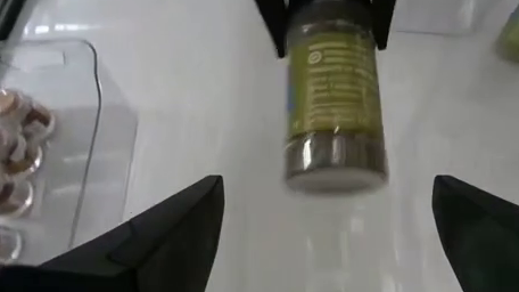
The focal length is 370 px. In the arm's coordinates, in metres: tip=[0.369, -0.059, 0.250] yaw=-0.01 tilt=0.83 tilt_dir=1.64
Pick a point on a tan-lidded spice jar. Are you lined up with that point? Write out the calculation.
Tan-lidded spice jar: at (11, 107)
Spot straight below the gripper: (335, 281)
Gap right in the image: about -0.323 m
Gap up in the image: about 0.159 m
Image right, in the arm's axes = (cos(yaw), sin(yaw)) = (cos(-0.01), sin(-0.01)) = (1.000, -0.010)
Image up, in the arm's axes = (-sin(yaw), cos(yaw)) = (0.010, 1.000)
Move = gap right * image right + gap up * image up = -0.323 * (1.000, -0.010) + 0.159 * (0.010, 1.000) = (-0.321, 0.162) m
New position = tip + move = (0.369, -0.059) + (-0.321, 0.162) = (0.048, 0.103) m
Distance to move = sqrt((-0.321)^2 + 0.162^2) = 0.360 m
Lined up (within 0.02 m)? 0.360 >= 0.02, so no
